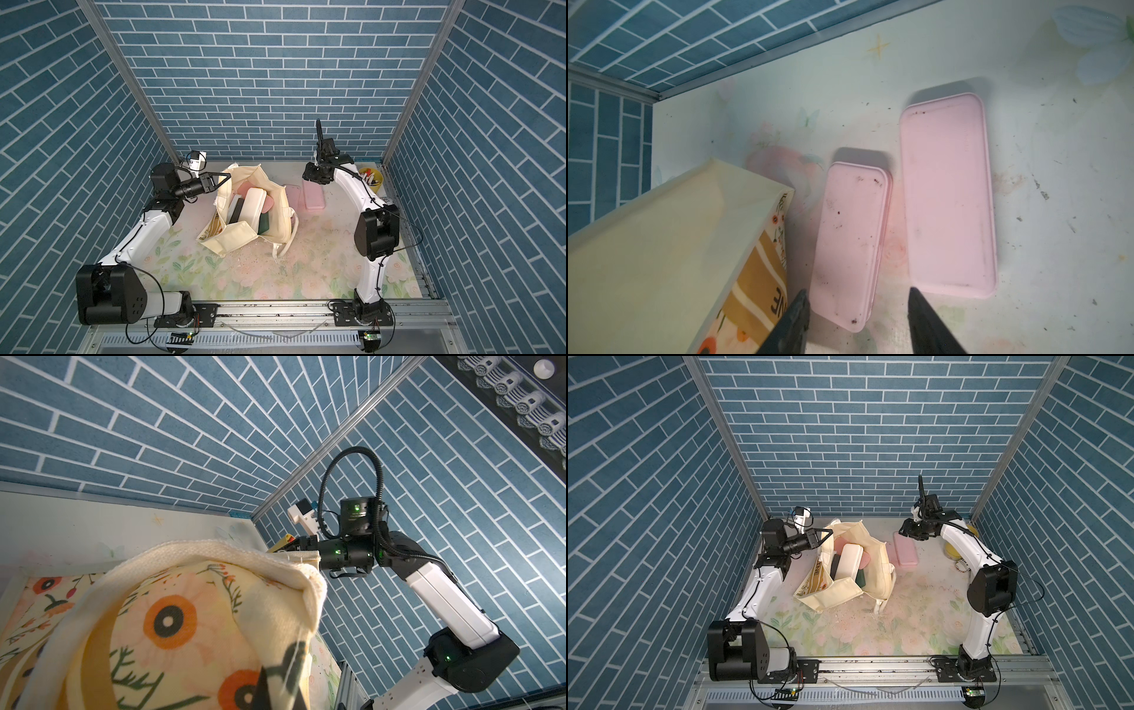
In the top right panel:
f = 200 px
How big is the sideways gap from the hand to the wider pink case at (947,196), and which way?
Right 10.2 centimetres.

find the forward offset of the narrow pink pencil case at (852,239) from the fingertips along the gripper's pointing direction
13.8 centimetres.

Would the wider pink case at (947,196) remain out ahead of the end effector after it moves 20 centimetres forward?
No.

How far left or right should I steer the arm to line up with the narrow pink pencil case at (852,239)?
Left 0.2 centimetres.

